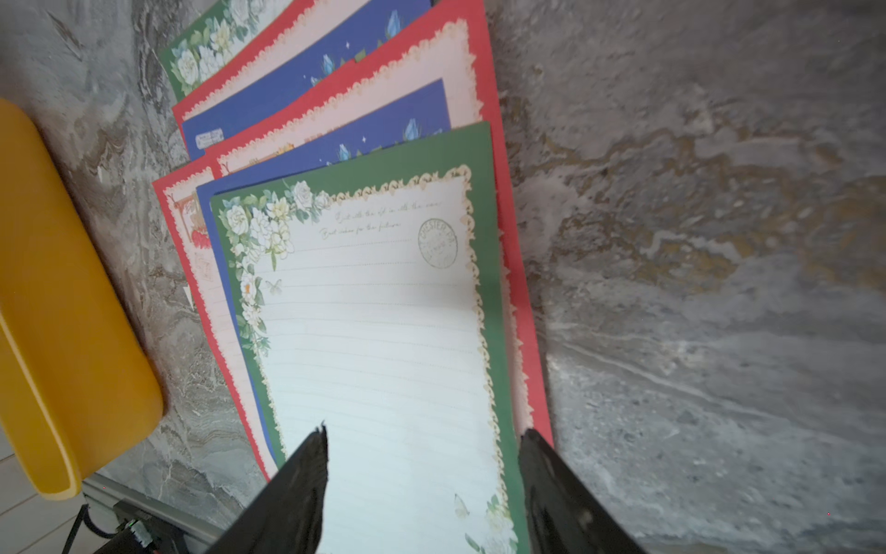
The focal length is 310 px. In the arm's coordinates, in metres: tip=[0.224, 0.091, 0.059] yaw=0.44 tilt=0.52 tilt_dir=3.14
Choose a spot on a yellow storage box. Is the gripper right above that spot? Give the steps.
Yellow storage box: at (81, 400)
Spot straight below the gripper: (476, 372)
Offset right in the image ≈ -0.297 m
Offset up in the image ≈ -0.078 m
Image right, in the arm's axes = (cos(yaw), sin(yaw)) = (cos(0.44), sin(0.44)) = (0.905, 0.426)
Image up, in the arm's axes = (-sin(yaw), cos(yaw)) = (-0.426, 0.905)
Move = offset right * image right + offset up * image up = -0.297 * (0.905, 0.426) + (-0.078) * (-0.426, 0.905) = (-0.236, -0.197) m
New position = tip + move = (0.224, 0.091) + (-0.236, -0.197) = (-0.012, -0.106) m
Distance to move = sqrt((-0.236)^2 + (-0.197)^2) = 0.307 m
Lined up (within 0.02 m)? 0.307 >= 0.02, so no
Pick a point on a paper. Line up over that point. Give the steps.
Paper: at (361, 245)
Spot straight below the gripper: (476, 372)
Offset right in the image ≈ -0.059 m
Offset up in the image ≈ 0.048 m
Image right, in the arm's axes = (cos(yaw), sin(yaw)) = (cos(0.44), sin(0.44)) = (0.905, 0.426)
Image up, in the arm's axes = (-sin(yaw), cos(yaw)) = (-0.426, 0.905)
Move = offset right * image right + offset up * image up = -0.059 * (0.905, 0.426) + 0.048 * (-0.426, 0.905) = (-0.074, 0.018) m
New position = tip + move = (0.224, 0.091) + (-0.074, 0.018) = (0.150, 0.109) m
Distance to move = sqrt((-0.074)^2 + 0.018^2) = 0.076 m
Lined up before the move (within 0.02 m)? 0.076 >= 0.02, so no
